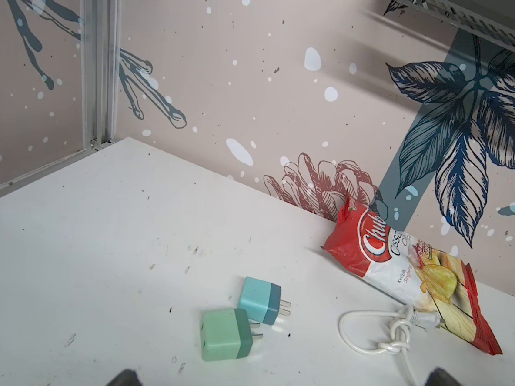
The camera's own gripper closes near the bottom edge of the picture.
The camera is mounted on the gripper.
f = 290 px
How far are the gripper fingertips from the plug seen at (260,301)? No need to be exact. Tell me briefly. approx 0.24 m
